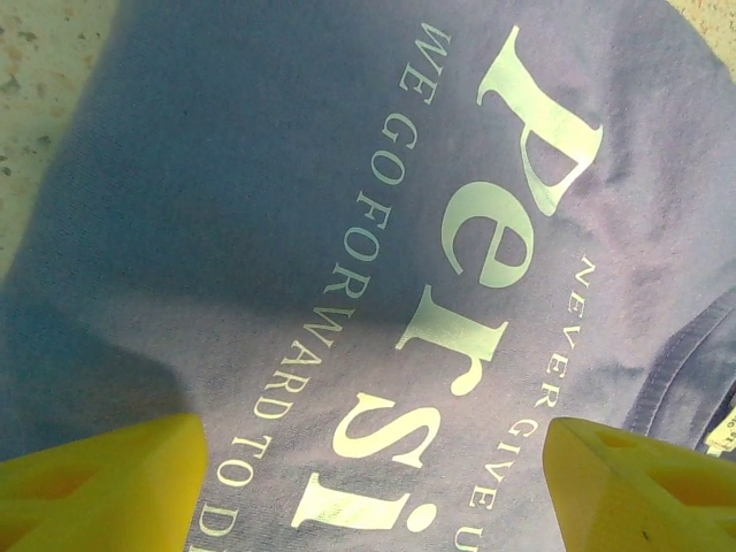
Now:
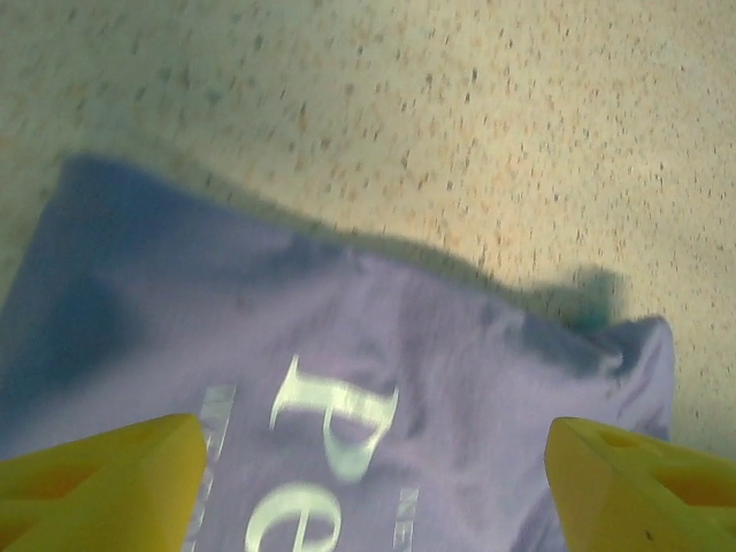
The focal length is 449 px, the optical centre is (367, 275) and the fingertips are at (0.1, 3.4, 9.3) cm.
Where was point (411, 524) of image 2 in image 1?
[583, 300]
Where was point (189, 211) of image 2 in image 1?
out of view
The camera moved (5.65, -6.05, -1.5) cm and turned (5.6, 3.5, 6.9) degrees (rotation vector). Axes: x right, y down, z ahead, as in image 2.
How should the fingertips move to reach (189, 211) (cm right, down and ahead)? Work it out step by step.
Same point in image 1: out of view, so can't triangulate
Estimated depth: about 12.6 cm
Right of the camera = (x - centre x) * depth / focal length = (189 - 367) * 12.6 / 449 = -5.0 cm
Down from the camera = (y - centre y) * depth / focal length = (211 - 275) * 12.6 / 449 = -1.8 cm
From the fingertips = (right, down, depth) - fingertips = (-5.0, -1.8, 12.6) - (0.1, 3.4, 9.3) = (-5.1, -5.2, 3.3) cm
Is that point where the fingertips would close? no
